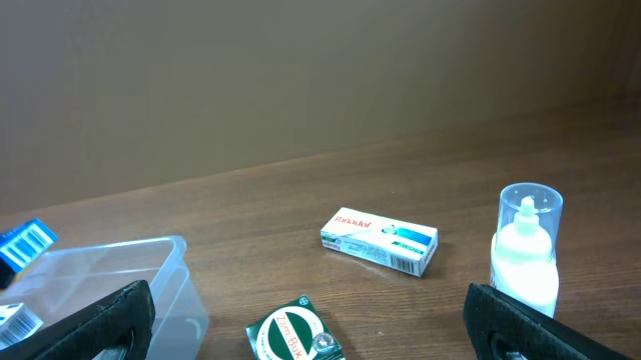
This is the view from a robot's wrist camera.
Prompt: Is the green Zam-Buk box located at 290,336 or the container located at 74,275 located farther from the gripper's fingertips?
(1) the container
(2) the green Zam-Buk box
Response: (1) the container

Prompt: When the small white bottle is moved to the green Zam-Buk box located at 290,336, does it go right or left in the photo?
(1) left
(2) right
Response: (1) left

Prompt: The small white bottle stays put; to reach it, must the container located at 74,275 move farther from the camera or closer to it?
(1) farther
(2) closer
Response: (2) closer

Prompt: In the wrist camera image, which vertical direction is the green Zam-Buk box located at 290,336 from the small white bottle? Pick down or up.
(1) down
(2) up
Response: (1) down

